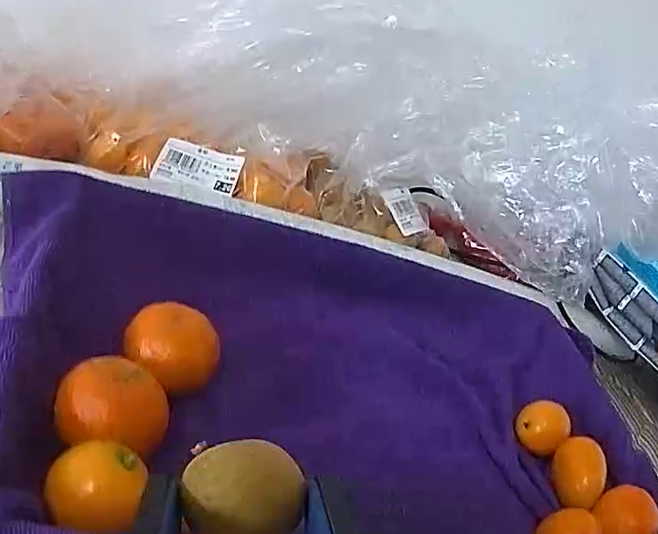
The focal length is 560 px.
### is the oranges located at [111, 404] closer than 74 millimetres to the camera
no

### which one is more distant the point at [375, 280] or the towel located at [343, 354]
point at [375, 280]

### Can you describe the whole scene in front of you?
A purple cloth is spread out with orange fruits grouped on the left and smaller orange fruits on the right. A brownish, egg-shaped fruit sits between my gripper's fingers at the bottom. Behind the cloth are clear plastic bags, some holding more fruit and bearing white labels.

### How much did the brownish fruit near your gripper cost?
I can't tell from the photo.

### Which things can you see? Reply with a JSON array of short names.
["purple cloth", "orange fruits", "brownish oval fruit", "clear plastic bags", "white barcode labels", "gripper fingers"]

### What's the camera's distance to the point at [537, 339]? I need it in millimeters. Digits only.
370

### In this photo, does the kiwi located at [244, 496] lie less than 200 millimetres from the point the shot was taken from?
yes

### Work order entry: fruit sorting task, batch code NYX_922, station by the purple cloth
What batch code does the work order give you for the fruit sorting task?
NYX_922

